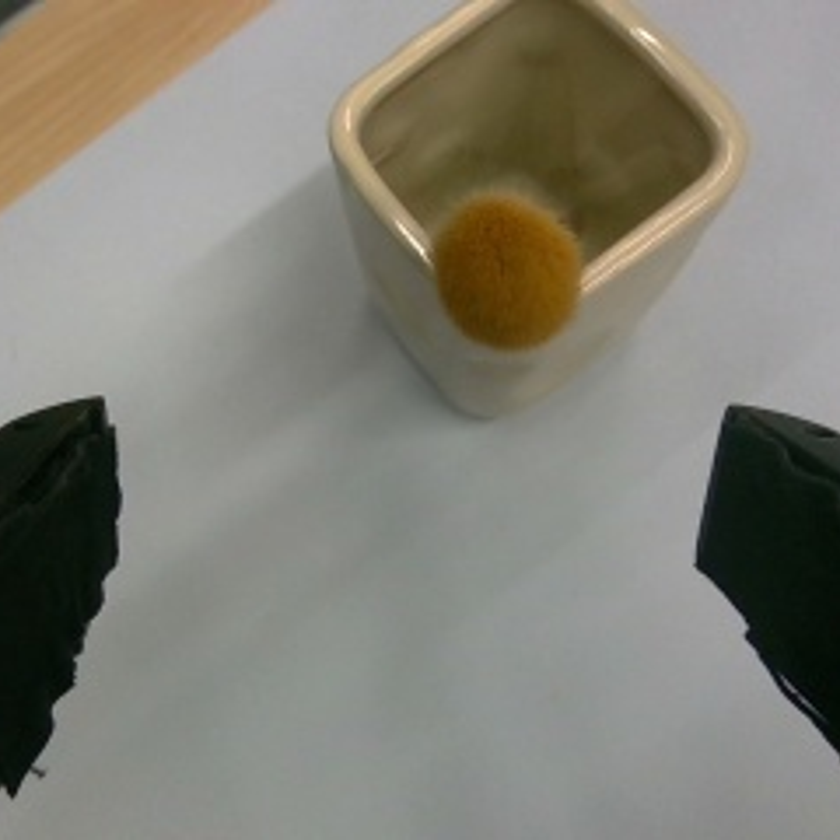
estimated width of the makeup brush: 1.1 inches
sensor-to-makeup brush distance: 4.8 inches
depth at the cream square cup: 9.0 inches
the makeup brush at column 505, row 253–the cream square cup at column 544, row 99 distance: 5.1 inches
